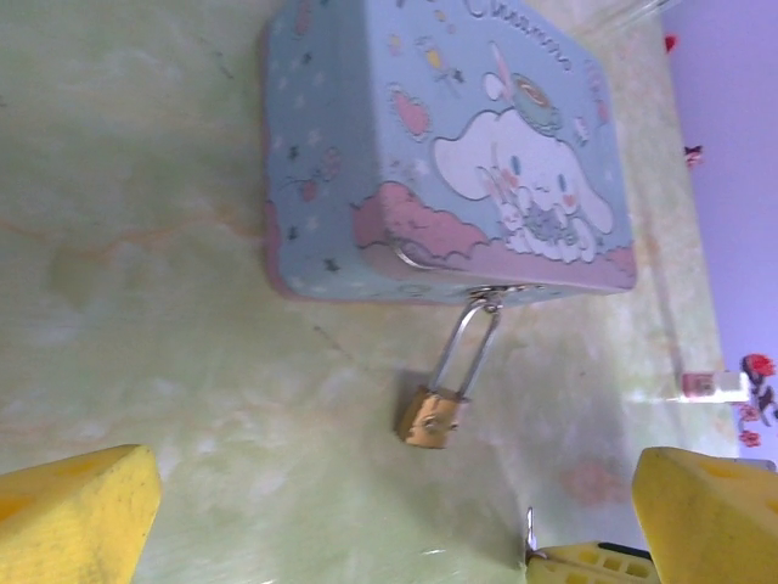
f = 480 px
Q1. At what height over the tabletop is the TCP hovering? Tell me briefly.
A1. The drop is 3.8 inches.

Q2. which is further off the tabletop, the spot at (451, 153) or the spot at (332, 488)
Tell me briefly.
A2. It's the spot at (451, 153).

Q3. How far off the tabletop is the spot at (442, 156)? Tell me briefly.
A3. Its height is 2.9 inches.

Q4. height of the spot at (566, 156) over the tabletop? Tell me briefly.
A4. Its height is 2.9 inches.

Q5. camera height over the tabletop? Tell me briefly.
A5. It's 6.7 inches up.

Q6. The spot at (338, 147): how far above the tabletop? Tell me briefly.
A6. It's 2.2 inches up.

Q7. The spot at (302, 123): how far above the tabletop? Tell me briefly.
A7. It's 1.3 inches up.

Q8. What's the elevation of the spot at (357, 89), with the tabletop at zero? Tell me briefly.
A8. Its height is 2.6 inches.

